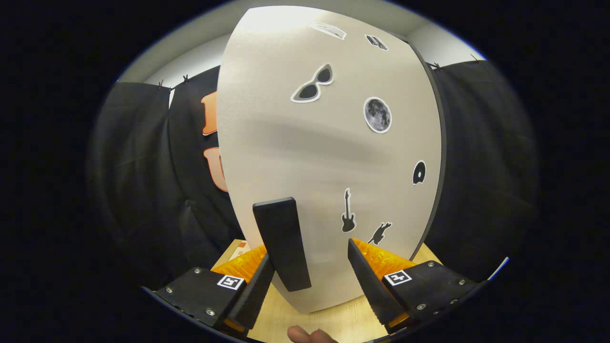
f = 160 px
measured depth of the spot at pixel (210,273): 6.6 cm
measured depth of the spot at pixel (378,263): 9.3 cm
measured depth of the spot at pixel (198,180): 77.4 cm
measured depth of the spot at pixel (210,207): 82.4 cm
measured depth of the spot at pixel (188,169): 74.3 cm
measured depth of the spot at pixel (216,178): 76.8 cm
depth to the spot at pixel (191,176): 75.9 cm
